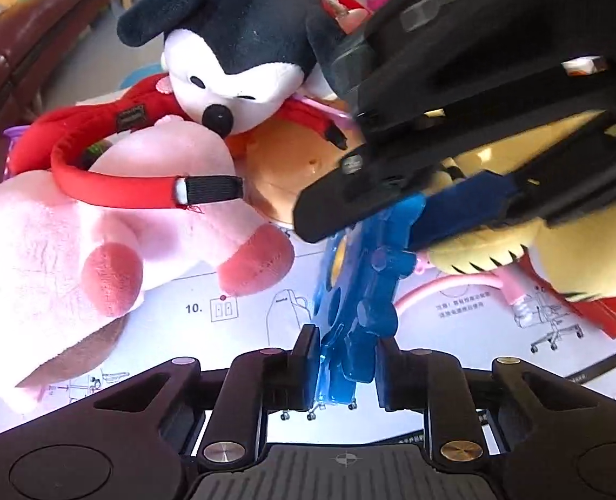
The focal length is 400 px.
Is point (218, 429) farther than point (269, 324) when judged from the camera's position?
No

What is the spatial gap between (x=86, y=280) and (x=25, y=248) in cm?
3.9

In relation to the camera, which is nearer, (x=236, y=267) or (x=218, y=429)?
(x=218, y=429)

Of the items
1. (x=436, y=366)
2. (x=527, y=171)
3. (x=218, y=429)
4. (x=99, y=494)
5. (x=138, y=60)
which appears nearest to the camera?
(x=99, y=494)

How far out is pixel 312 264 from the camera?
0.250 metres

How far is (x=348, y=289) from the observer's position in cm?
12.4

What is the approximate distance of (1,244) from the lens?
0.133 m

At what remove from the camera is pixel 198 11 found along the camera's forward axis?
0.157m

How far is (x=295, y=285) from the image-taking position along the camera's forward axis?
0.794 feet

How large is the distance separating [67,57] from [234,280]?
210.7 centimetres

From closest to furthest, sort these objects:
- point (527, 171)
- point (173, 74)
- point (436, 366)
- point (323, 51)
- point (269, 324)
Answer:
1. point (436, 366)
2. point (527, 171)
3. point (323, 51)
4. point (173, 74)
5. point (269, 324)

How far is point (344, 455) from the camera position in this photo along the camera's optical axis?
0.198ft

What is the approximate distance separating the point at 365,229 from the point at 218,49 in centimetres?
11.4

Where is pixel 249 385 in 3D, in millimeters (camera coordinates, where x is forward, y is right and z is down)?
(84, -13, 30)

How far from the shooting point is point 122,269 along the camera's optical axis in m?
0.130

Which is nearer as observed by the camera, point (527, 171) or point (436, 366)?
point (436, 366)

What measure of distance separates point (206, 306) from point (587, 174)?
0.211 meters

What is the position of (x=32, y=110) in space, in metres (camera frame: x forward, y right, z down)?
(1.251, -1.107, -0.532)

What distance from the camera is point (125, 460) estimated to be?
0.185 ft

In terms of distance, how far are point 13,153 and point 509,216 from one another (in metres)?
0.257

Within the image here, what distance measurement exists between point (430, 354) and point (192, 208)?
10.2 centimetres

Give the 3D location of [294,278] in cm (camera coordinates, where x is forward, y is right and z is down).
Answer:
(24.6, -0.8, 1.7)

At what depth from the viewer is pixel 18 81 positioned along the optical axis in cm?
108.3
